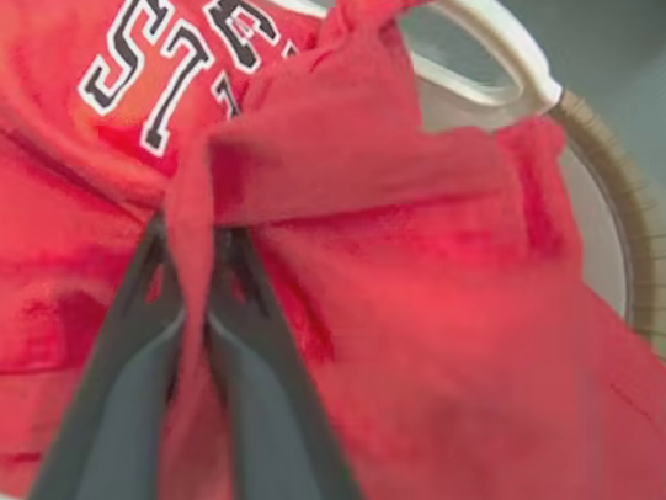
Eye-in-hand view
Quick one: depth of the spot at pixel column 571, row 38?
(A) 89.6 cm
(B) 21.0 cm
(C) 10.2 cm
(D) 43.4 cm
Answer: D
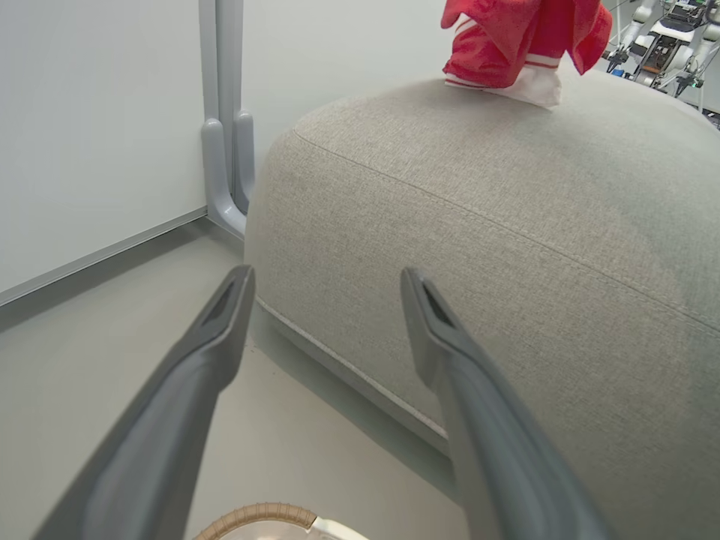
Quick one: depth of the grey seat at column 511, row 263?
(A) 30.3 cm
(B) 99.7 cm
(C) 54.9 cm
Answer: A
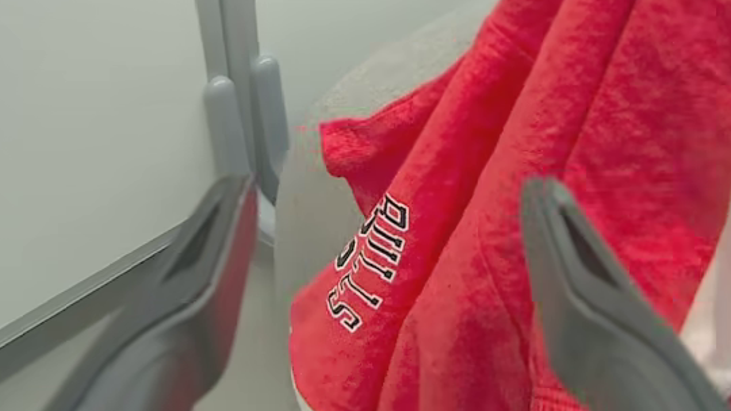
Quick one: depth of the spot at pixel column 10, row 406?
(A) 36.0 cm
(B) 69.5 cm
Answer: B
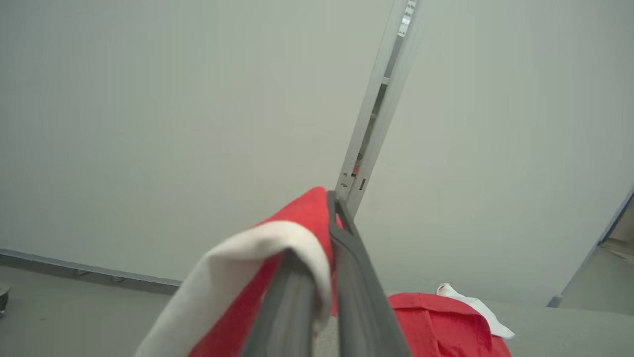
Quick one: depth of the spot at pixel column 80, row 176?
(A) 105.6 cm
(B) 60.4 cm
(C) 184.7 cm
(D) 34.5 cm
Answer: B
